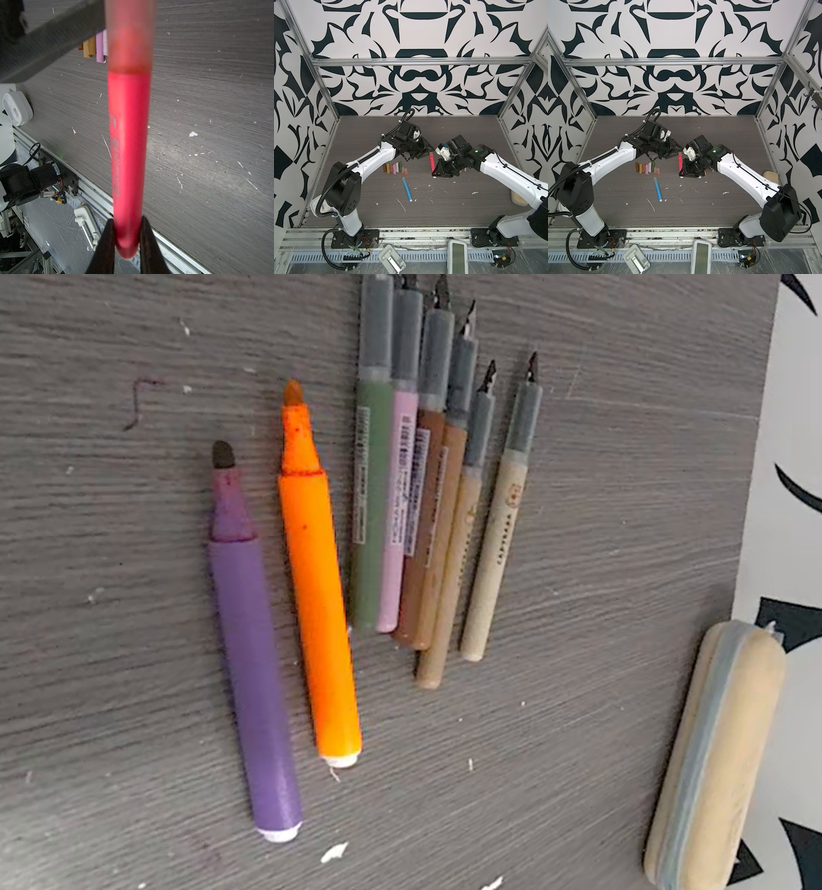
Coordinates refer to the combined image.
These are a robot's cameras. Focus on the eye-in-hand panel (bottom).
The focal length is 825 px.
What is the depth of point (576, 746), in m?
0.46
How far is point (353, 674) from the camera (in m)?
0.31
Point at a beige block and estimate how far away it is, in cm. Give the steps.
Location: (715, 761)
Edges: (671, 749), (758, 773)
Span in the image = sqrt((758 - 671)^2 + (773 - 749)^2) = 90 px
Actual span: about 5.9 cm
Depth = focal length * actual span / span in the image = 825 * 5.9 / 90 = 54.1 cm
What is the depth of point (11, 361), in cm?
19.6
